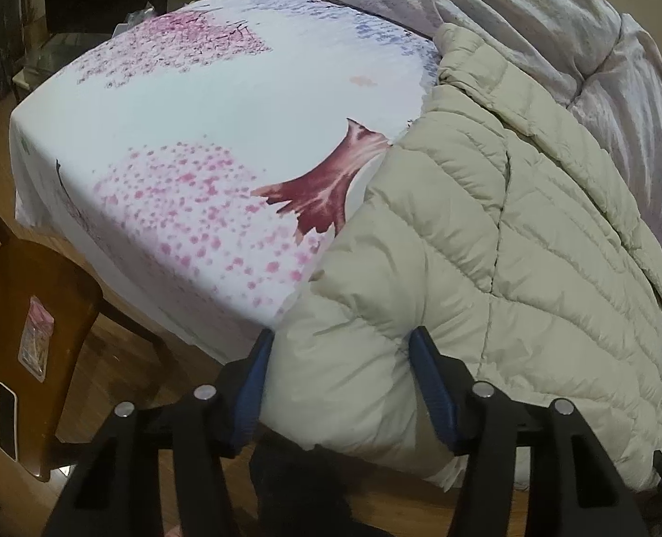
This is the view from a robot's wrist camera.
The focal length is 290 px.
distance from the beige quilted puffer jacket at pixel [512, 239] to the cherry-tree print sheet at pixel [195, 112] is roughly 20.5 centimetres
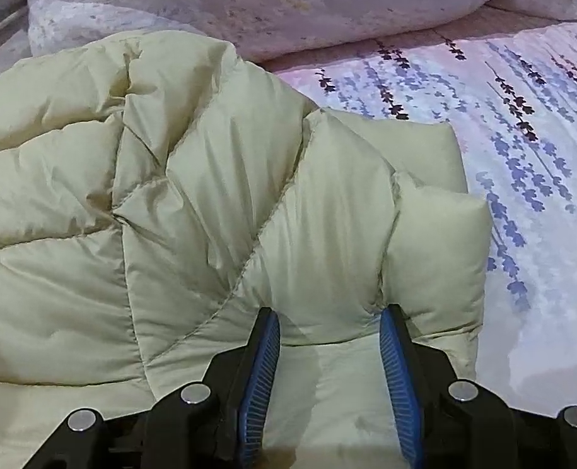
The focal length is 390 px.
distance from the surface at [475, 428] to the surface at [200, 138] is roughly 10.8 centimetres
